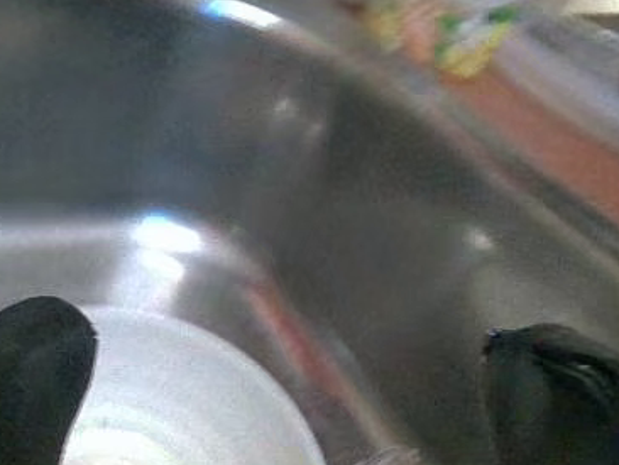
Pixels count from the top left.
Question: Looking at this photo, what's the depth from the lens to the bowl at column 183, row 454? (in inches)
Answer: approximately 11 in

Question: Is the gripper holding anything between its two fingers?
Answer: No, the fingers are wide apart and nothing is gripped between them.

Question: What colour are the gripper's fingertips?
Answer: Black

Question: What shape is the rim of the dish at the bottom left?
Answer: Its visible rim is curved, like part of a circle.

